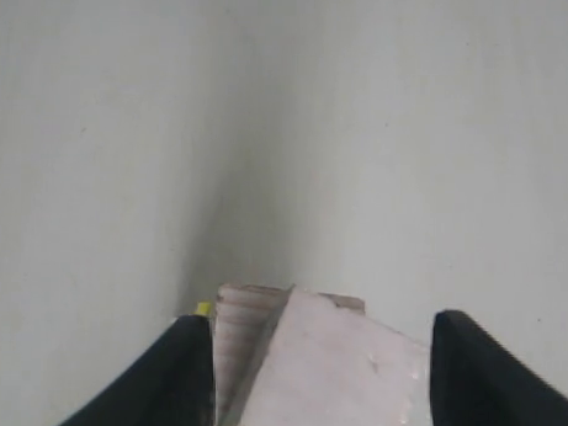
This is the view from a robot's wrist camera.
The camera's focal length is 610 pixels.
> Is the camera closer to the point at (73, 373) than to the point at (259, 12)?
yes
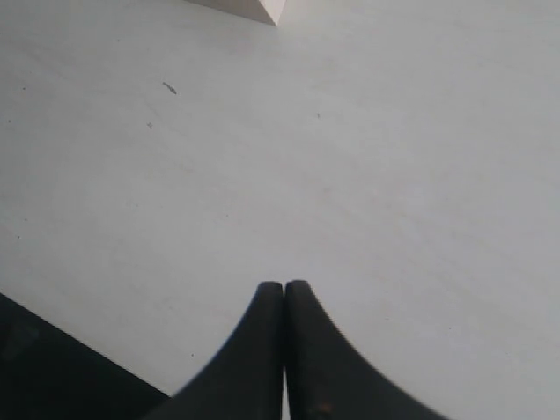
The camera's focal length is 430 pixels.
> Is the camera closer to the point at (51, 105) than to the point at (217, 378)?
no
